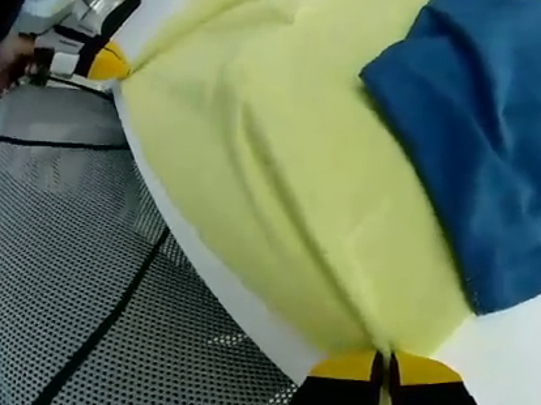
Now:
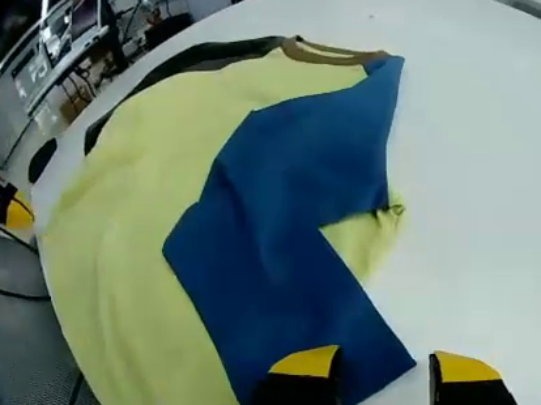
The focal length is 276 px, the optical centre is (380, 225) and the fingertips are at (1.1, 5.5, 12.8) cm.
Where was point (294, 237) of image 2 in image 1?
[528, 106]
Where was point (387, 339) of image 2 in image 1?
out of view
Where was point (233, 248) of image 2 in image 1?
[463, 95]
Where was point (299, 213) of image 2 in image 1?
[530, 87]
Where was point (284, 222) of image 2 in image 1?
[516, 89]
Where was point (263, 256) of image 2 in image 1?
[499, 112]
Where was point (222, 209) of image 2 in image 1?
[443, 54]
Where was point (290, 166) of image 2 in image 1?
[517, 41]
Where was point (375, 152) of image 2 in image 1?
out of view
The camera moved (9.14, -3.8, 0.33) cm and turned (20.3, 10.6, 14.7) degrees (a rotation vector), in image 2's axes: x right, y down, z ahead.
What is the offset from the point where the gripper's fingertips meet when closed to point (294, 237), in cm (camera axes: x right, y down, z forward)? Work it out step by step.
Same point in image 1: (528, 106)
Lens distortion: too large to triangulate
Depth by eye: about 15.6 cm
Right of the camera = (x - centre x) * depth / focal length = (294 - 380) * 15.6 / 276 = -4.9 cm
Down from the camera = (y - centre y) * depth / focal length = (237 - 225) * 15.6 / 276 = 0.7 cm
From the fingertips = (right, down, depth) - fingertips = (-4.9, 0.7, 15.6) - (1.1, 5.5, 12.8) = (-6.0, -4.8, 2.8) cm
Would the fingertips close on that exact spot? no
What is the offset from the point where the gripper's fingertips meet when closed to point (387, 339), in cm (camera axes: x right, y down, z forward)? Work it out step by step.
Same point in image 1: out of view, so can't triangulate
Depth by eye: about 13.4 cm
Right of the camera: about 0.4 cm
Down from the camera: about 5.9 cm
From the fingertips = (right, down, depth) - fingertips = (0.4, 5.9, 13.4) - (1.1, 5.5, 12.8) = (-0.7, 0.4, 0.6) cm
Would the fingertips close on that exact spot? maybe
